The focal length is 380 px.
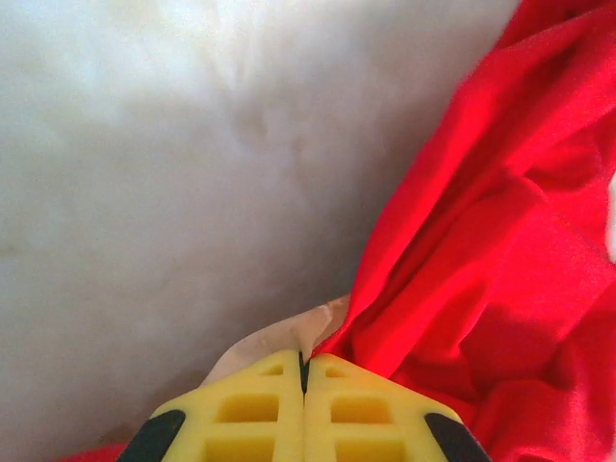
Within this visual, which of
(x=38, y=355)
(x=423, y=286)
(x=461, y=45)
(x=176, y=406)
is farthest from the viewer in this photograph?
(x=461, y=45)

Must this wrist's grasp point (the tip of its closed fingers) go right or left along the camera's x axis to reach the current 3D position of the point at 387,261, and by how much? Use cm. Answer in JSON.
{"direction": "right", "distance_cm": 2.7}

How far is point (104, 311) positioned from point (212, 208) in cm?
4.7

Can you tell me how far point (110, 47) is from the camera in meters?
0.107

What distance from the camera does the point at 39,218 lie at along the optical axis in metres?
0.102

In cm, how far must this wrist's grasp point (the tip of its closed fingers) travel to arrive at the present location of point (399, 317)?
4.8

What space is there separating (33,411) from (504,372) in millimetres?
170

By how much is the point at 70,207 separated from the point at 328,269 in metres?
0.104

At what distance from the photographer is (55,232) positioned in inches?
4.12

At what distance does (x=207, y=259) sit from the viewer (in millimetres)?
135

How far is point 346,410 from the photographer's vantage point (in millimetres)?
73

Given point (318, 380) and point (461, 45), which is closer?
point (318, 380)

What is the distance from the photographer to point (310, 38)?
148 millimetres

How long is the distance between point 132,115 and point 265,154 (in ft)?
0.158

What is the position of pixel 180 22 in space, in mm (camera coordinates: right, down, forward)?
(-38, -66, 118)

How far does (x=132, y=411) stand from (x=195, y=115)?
101 mm

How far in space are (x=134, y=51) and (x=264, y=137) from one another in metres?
0.050

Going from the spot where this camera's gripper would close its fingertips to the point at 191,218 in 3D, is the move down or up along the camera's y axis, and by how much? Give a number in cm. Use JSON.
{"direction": "up", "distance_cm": 3.9}

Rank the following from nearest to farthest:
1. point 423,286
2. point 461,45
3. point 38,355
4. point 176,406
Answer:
1. point 176,406
2. point 38,355
3. point 423,286
4. point 461,45

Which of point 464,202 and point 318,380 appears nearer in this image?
point 318,380

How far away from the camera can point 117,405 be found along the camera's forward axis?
0.400 feet

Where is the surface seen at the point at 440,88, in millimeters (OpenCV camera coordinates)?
(76, -80, 206)

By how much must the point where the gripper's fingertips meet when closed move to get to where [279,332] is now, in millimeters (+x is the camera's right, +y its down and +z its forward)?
(-8, 0, 36)

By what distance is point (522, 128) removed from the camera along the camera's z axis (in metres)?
0.137

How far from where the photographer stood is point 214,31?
12.5 centimetres

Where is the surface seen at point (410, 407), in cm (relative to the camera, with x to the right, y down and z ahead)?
(1.9, 3.0, 6.6)

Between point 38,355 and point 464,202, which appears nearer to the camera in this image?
point 38,355
